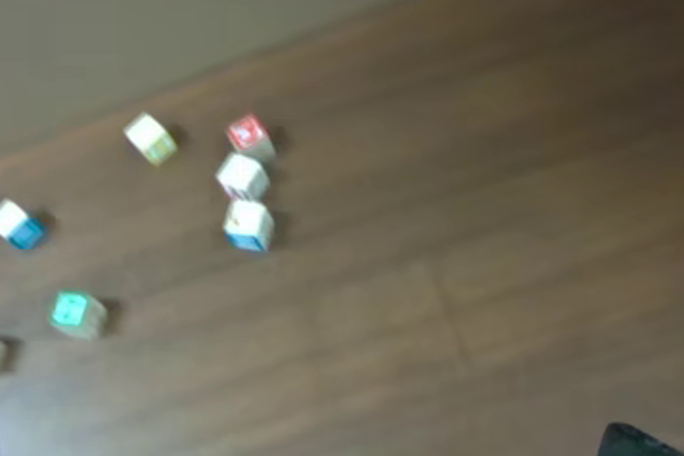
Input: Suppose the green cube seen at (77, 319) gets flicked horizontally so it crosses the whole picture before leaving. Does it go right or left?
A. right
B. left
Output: A
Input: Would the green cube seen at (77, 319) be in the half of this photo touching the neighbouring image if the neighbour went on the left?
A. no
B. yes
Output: B
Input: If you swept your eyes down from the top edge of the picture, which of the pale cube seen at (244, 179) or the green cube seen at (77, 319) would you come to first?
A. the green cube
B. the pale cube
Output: B
